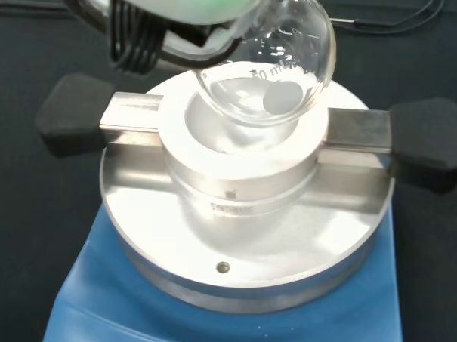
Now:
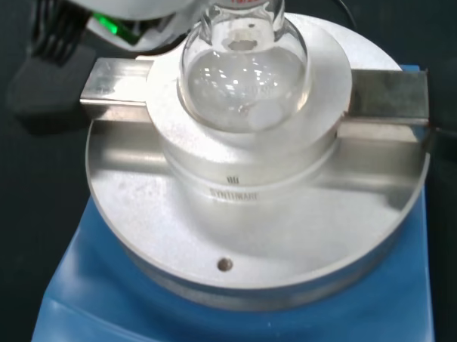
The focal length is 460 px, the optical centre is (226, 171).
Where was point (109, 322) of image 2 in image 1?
[115, 323]
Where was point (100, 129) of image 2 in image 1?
[112, 152]
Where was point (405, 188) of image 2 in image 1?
[374, 206]
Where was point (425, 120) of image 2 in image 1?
[389, 149]
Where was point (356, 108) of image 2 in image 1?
[332, 138]
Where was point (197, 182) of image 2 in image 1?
[199, 197]
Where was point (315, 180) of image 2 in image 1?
[299, 199]
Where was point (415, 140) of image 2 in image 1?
[381, 166]
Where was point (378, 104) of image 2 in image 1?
[352, 135]
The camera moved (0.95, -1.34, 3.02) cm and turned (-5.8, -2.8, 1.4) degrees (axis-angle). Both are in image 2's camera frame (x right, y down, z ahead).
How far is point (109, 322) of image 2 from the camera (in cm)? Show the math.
In image 1: (115, 323)
Lens distortion: small
With the camera's turn undone = (115, 323) rotated by (5.8, 2.8, -1.4) degrees = (144, 274)
Shift in y = 274 - 322 = -48 px
Pixels from centre = 274 - 171 = 103 px
Depth = (focal length × move down - pixels from centre × move ahead) / shift = (460 × (-1.34) - 103 × 3.02) / (-48) = (-616.4 - 311.06) / (-48) = -927.46 / (-48) = 19.3 cm
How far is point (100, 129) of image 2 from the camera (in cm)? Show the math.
In image 1: (112, 152)
Lens distortion: small
With the camera's turn undone = (112, 152) rotated by (5.8, 2.8, -1.4) degrees = (134, 108)
Shift in x = 134 - 100 = 34 px
Pixels from centre = 134 - 226 = -92 px
Depth = (focal length × move right - pixels from centre × move ahead) / shift = (460 × 0.95 - (-92) × 3.02) / 34 = (437 - (-277.84)) / 34 = 714.84 / 34 = 21.0 cm
